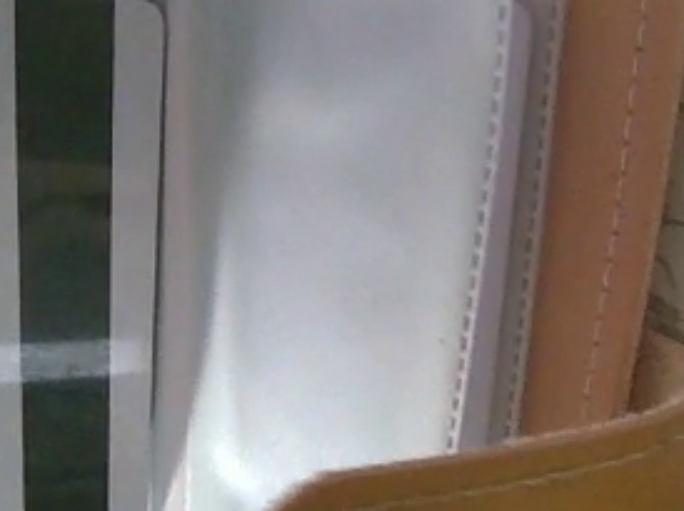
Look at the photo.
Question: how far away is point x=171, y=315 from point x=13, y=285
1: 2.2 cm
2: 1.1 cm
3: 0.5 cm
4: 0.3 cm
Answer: 1

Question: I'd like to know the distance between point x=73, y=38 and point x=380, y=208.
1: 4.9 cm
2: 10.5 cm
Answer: 1

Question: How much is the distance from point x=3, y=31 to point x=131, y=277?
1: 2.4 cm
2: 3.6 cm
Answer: 2

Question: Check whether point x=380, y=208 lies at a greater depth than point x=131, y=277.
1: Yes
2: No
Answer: 2

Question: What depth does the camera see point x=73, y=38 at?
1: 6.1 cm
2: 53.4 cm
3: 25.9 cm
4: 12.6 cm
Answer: 4

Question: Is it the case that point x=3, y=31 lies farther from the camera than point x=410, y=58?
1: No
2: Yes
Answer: 2

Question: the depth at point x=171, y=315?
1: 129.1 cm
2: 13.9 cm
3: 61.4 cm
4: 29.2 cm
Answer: 2

